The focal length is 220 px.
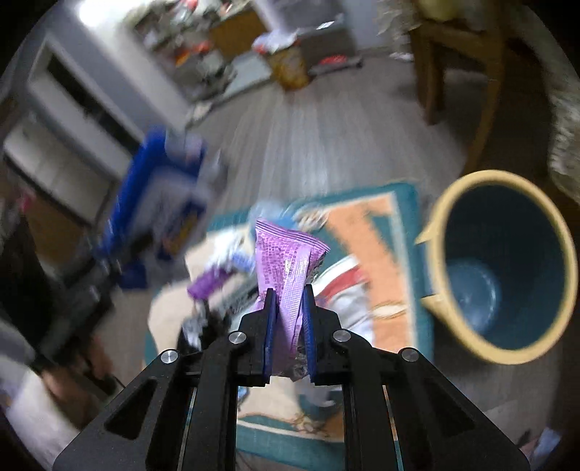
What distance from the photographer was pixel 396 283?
0.248 meters

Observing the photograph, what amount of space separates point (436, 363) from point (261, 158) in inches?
37.14

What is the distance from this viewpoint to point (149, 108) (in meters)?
1.361

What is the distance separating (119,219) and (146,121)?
80.92 inches

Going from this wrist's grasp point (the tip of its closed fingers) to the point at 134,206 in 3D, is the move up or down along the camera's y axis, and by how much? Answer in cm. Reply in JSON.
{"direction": "up", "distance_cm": 6.1}

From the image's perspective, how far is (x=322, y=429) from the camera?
0.640 ft

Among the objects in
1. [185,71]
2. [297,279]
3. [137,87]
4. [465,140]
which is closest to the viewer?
[297,279]

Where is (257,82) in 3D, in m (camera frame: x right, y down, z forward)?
(-0.293, -1.386, 1.601)

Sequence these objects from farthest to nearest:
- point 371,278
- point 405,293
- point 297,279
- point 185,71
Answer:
point 185,71
point 371,278
point 405,293
point 297,279

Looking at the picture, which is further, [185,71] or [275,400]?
[185,71]

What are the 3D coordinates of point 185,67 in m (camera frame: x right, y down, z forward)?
(-0.951, -1.560, 1.406)

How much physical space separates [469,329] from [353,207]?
236mm

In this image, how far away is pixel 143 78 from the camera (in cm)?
116.4

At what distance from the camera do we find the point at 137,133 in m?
1.584

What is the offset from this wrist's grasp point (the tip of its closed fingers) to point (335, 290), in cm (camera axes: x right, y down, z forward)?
(5.2, 2.3, 12.9)

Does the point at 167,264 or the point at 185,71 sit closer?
the point at 167,264

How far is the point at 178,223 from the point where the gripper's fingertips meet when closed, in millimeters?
112

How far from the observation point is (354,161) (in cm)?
69.0

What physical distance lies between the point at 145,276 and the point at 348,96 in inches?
44.46

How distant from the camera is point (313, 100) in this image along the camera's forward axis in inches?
39.59

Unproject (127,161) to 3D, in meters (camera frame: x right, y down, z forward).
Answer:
(-2.009, -0.961, 2.077)

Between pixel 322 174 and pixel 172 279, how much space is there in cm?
62.9

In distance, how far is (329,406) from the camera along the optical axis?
209mm

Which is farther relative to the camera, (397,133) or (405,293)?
(397,133)

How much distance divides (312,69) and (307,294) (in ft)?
4.754

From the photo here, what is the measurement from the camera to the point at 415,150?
60.7 cm

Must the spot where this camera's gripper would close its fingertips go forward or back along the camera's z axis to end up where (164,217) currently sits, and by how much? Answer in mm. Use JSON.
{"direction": "forward", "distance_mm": 27}
